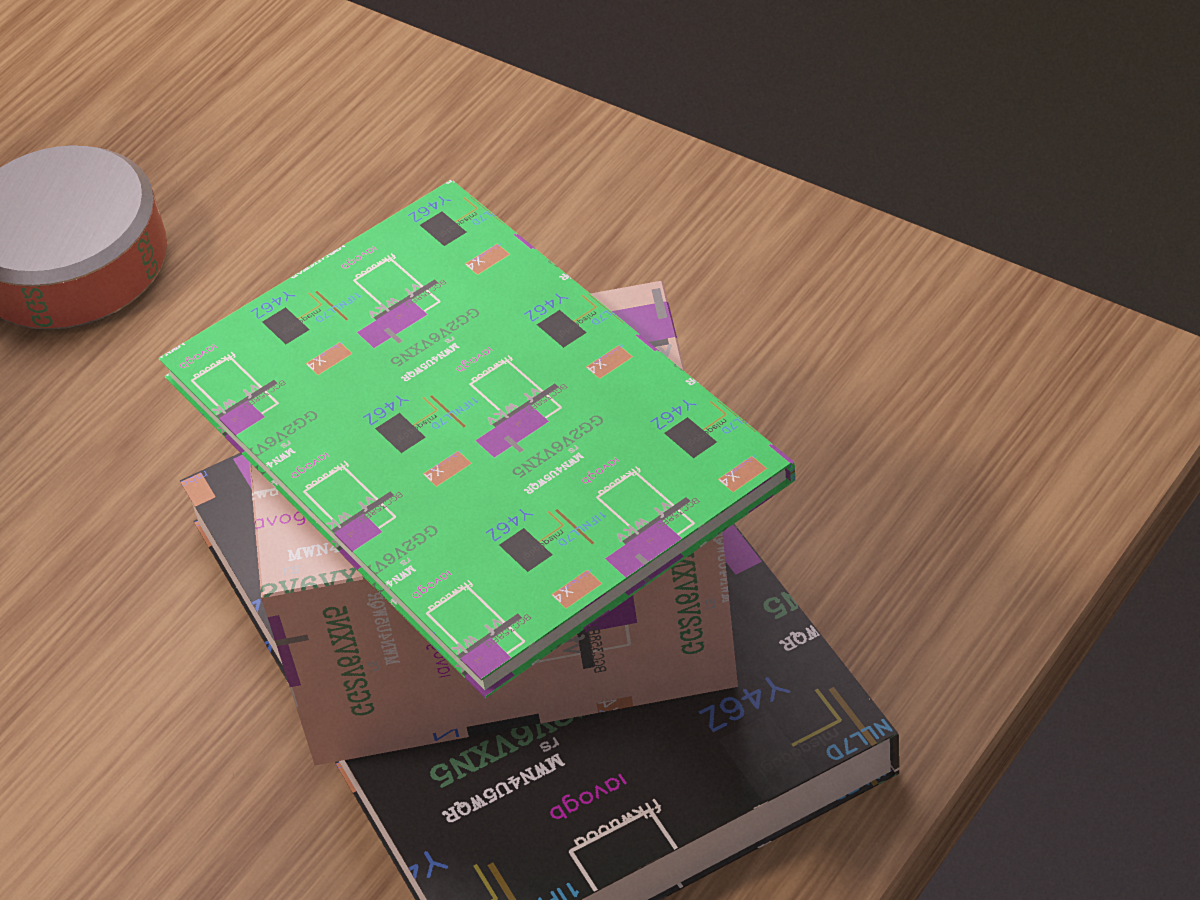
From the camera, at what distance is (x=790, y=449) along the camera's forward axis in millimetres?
1028

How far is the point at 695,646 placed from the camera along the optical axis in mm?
901

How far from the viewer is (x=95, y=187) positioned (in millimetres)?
1118

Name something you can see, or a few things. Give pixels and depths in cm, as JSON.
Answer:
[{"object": "can", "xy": [75, 236], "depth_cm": 109.9}]

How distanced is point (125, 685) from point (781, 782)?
25.8 centimetres

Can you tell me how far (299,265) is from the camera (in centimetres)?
112.4

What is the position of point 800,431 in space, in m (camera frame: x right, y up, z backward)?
(0.079, 0.007, -1.034)

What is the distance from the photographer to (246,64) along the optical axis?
1.217 metres

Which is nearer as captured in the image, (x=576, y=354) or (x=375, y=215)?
(x=576, y=354)

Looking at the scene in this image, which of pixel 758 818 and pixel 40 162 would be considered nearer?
pixel 758 818

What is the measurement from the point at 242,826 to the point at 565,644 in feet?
0.470

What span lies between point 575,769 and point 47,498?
0.273 metres

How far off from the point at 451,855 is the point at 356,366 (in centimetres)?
17.0

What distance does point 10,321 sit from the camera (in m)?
1.112

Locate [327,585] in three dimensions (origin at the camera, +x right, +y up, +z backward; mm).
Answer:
(-88, -44, -847)

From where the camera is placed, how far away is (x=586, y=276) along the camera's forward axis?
1.103 m

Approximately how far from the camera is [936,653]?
95.6 cm

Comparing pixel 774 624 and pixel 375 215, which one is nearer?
pixel 774 624
